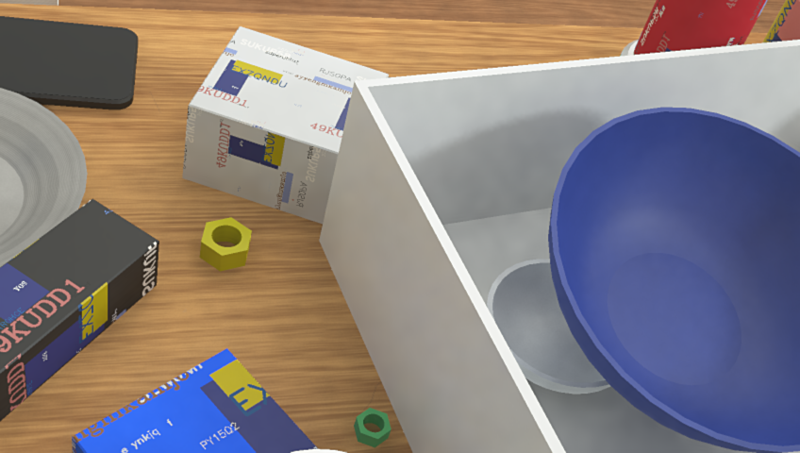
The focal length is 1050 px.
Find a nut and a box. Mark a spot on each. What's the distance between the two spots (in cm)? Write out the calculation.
Nut: at (374, 419), depth ≈ 53.4 cm
Box: at (271, 123), depth ≈ 59.0 cm
Gap across the image ≈ 16.6 cm
Depth gap = 59.0 − 53.4 = 5.6 cm
Distance = √(gap across the image² + depth gap²) = √(16.6² + 5.6²) = 17.5 cm
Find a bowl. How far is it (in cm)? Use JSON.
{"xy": [687, 272], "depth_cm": 59.8}
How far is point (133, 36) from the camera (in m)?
0.696
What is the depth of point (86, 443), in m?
0.468
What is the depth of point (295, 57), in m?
0.635
